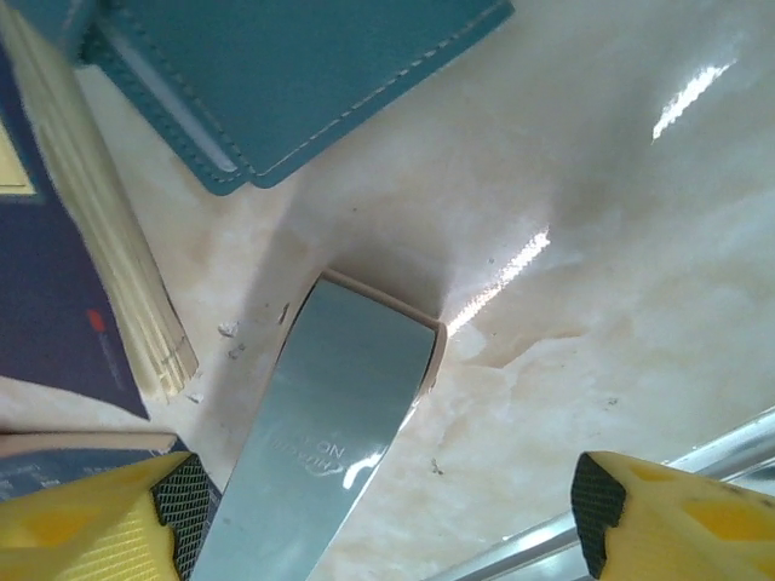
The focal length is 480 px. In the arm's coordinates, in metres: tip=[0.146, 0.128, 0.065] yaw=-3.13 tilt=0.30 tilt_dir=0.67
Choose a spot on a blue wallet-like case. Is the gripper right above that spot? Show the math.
Blue wallet-like case: pixel (248, 85)
Spot straight below the gripper: (414, 388)
Error right in the image ≈ -0.040 m
Error up in the image ≈ 0.060 m
Image right, in the arm's axes = (cos(yaw), sin(yaw)) = (cos(-3.13), sin(-3.13)) = (-1.000, -0.012)
Image up, in the arm's axes = (-sin(yaw), cos(yaw)) = (0.012, -1.000)
Move = error right × image right + error up × image up = -0.040 × (-1.000, -0.012) + 0.060 × (0.012, -1.000) = (0.041, -0.060) m
Target = tip + move = (0.146, 0.128) + (0.041, -0.060) = (0.187, 0.068) m
Distance to move = √(0.041² + (-0.060)²) = 0.073 m
Lined up (within 0.02 m)? 0.073 ≥ 0.02, so no
